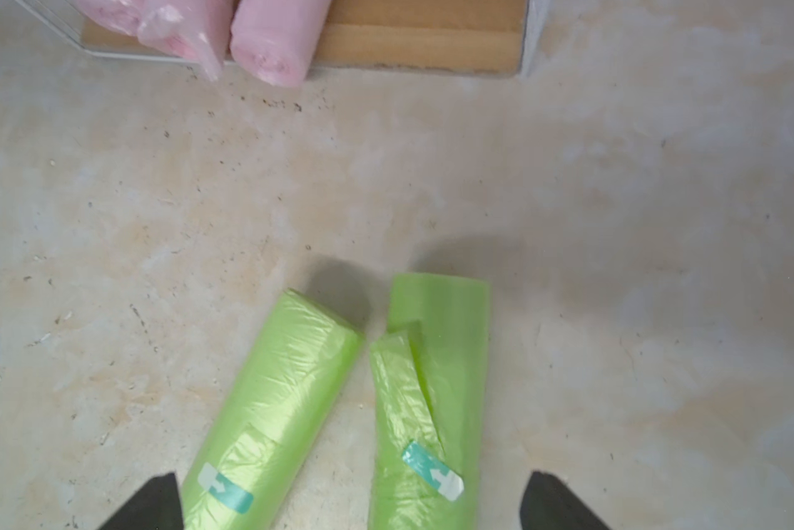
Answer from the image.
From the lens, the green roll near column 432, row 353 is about 189 mm away.
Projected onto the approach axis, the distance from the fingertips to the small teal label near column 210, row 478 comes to 71 mm.
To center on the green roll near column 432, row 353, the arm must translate right.
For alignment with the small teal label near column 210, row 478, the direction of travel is left.
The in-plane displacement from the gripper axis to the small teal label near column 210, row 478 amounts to 70 mm to the left and 95 mm down.
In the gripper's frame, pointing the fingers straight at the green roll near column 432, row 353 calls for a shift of 33 mm to the right and 37 mm down.
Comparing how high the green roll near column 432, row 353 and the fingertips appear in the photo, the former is higher.
